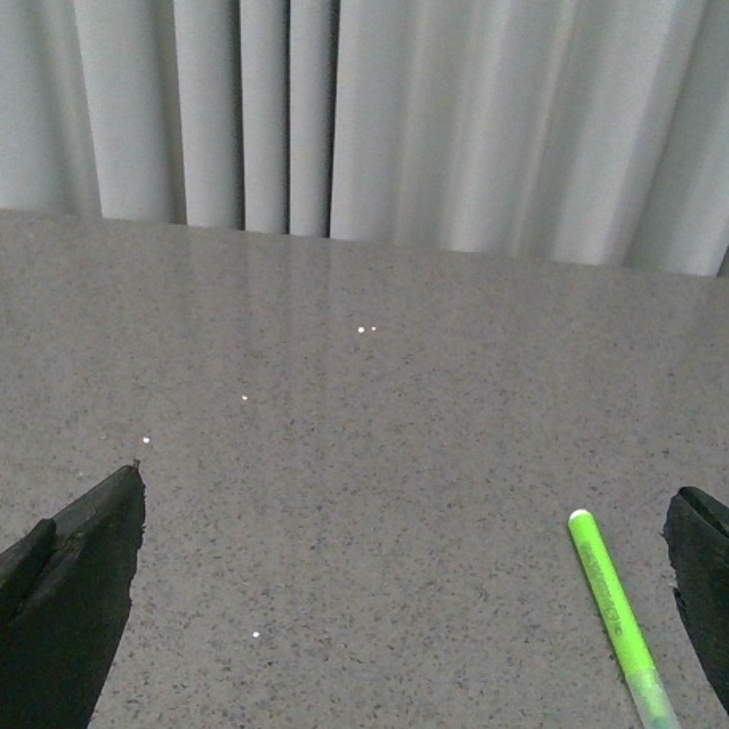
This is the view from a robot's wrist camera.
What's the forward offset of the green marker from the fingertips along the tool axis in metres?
0.089 m
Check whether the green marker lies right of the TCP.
yes
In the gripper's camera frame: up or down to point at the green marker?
down
